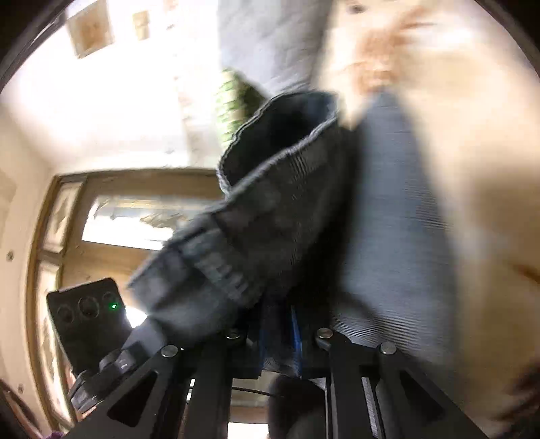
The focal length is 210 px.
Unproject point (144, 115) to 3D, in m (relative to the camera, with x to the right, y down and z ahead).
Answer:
(-0.798, -0.758, 0.932)

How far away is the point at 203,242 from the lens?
0.266ft

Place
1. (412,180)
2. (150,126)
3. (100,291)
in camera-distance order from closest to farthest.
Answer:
(412,180) < (100,291) < (150,126)

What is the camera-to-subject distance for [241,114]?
2.105 feet

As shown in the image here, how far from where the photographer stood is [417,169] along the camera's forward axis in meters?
0.083

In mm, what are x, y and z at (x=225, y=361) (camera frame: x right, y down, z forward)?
(-18, 47, 68)

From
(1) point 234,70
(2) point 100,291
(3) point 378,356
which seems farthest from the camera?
(1) point 234,70

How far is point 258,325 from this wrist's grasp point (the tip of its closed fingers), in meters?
0.039

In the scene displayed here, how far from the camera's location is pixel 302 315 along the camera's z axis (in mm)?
95

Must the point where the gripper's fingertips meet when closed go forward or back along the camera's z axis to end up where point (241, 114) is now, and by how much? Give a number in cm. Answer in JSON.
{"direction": "forward", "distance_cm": 51.2}

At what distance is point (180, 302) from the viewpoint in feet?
0.263

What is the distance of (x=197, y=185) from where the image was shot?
1.304 m

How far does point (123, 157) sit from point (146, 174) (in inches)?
11.82

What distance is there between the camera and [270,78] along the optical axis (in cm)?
38.0

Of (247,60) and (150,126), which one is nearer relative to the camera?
(247,60)

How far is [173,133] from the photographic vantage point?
1119 millimetres

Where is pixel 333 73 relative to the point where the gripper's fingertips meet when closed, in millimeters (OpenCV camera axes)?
(86, -276, 94)

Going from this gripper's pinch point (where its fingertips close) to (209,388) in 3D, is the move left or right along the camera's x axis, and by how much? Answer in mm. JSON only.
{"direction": "left", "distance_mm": 22}

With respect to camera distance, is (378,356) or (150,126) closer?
(378,356)

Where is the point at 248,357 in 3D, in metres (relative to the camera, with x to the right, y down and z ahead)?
(-0.010, 0.047, 0.073)

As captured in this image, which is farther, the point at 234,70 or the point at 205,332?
the point at 234,70

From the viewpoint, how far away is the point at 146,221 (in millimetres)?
1203

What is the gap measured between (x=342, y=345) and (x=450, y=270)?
54 millimetres

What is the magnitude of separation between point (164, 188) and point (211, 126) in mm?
535

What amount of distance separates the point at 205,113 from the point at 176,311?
1.217m

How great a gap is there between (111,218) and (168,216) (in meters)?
0.530

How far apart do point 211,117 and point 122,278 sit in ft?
3.607
